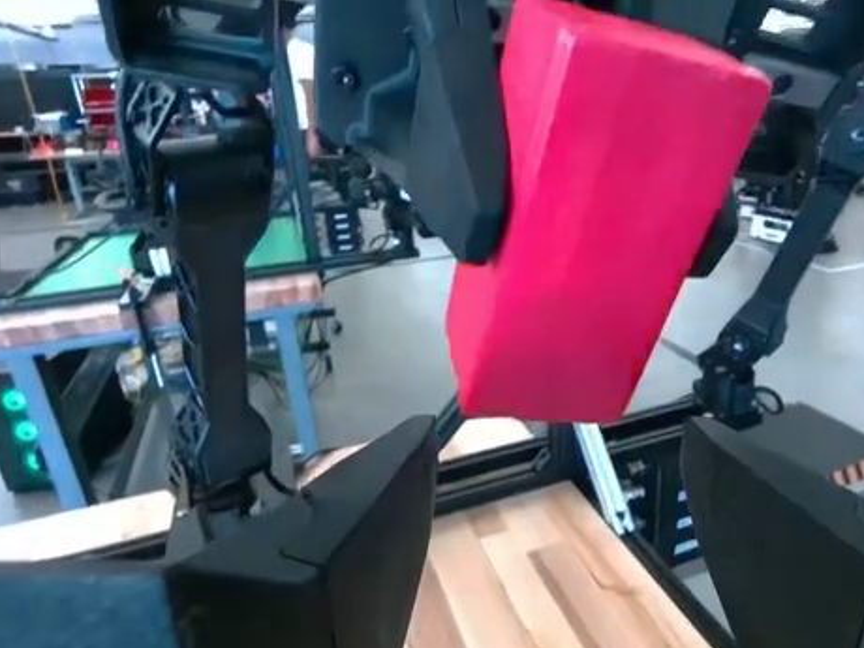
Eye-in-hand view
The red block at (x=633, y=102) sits 2 inches from the gripper's fingertips.
